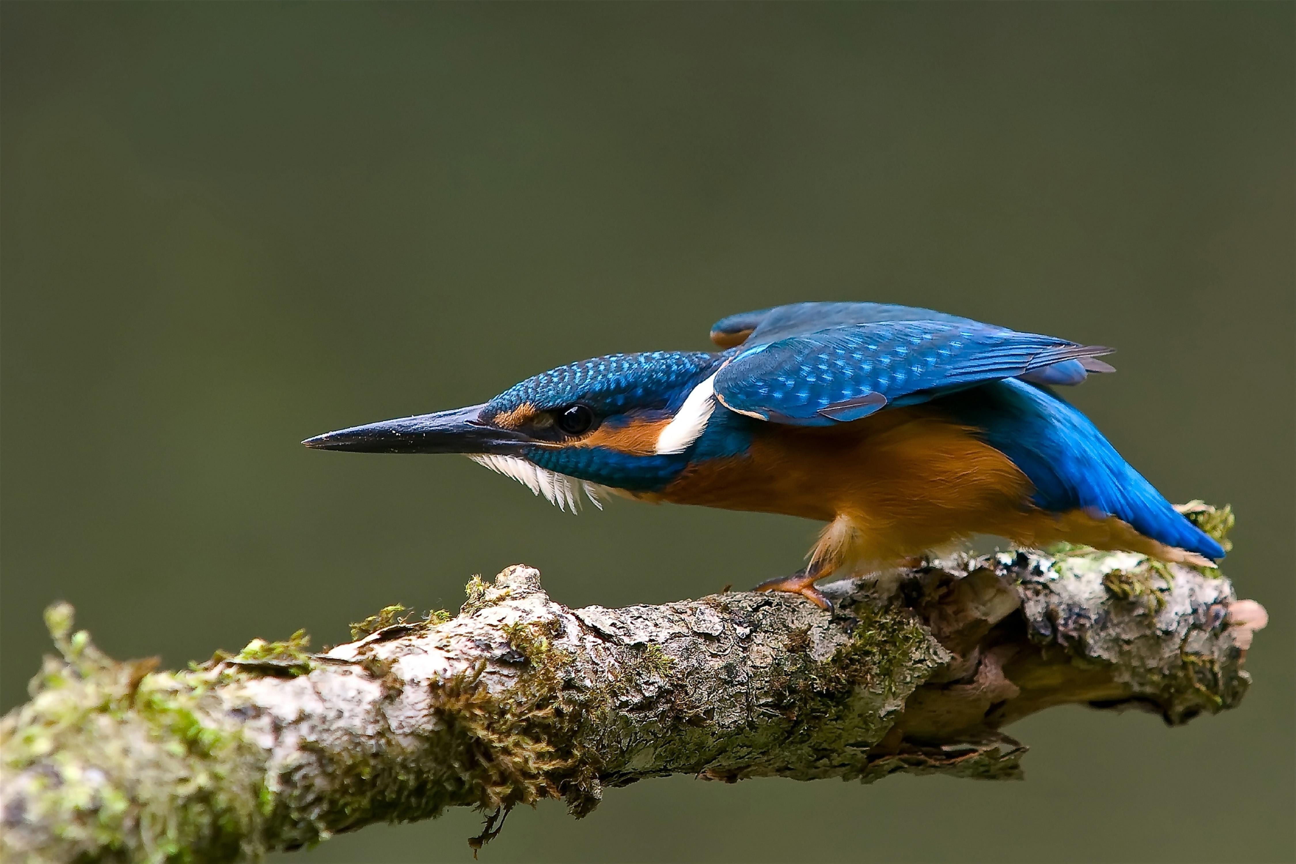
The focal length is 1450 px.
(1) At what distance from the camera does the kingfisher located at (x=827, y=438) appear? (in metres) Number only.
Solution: 0.267
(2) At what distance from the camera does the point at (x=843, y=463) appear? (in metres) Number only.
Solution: 0.268
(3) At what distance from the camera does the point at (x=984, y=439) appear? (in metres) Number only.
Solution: 0.269
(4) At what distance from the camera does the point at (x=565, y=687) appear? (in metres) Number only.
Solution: 0.214
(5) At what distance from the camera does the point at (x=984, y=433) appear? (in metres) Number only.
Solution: 0.269
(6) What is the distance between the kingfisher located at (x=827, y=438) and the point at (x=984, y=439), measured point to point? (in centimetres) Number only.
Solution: 3.0
